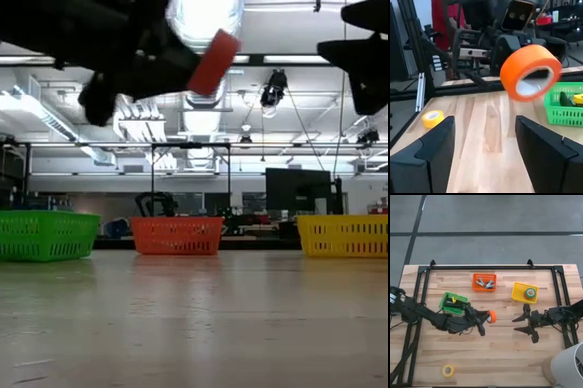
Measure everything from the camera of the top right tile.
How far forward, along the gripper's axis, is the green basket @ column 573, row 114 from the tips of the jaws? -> 24.6 cm.
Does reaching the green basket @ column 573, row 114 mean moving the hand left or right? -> Right.
